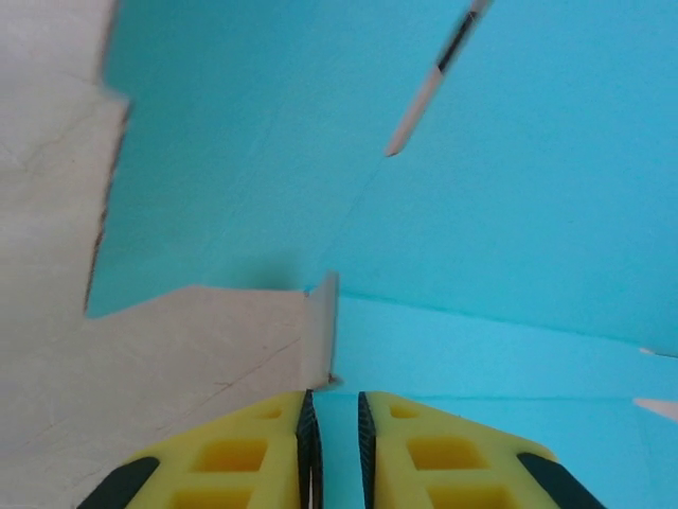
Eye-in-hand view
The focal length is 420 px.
The spot at pixel (38,74) is how far from the camera?
(A) 9.2 in
(B) 5.9 in
(C) 22.4 in
(D) 14.3 in
=> A
Say whether the spot at pixel (22,313) sits closer to the lens than the spot at pixel (54,154) does.
(A) Yes
(B) No
=> A
The spot at pixel (377,402) vs the spot at pixel (204,310), which is nearer the lens?
(A) the spot at pixel (377,402)
(B) the spot at pixel (204,310)
=> A
what is distance of the spot at pixel (77,190) to the camera
(A) 30.7 in
(B) 58.2 in
(C) 8.5 in
(D) 16.2 in
=> C
So how far away from us is the spot at pixel (260,339) in this picture?
(A) 8.7 in
(B) 14.2 in
(C) 23.2 in
(D) 5.3 in
=> A
Q: distance between the spot at pixel (22,313) and the spot at pixel (377,402)?
(A) 13.0 in
(B) 7.1 in
(C) 23.8 in
=> B
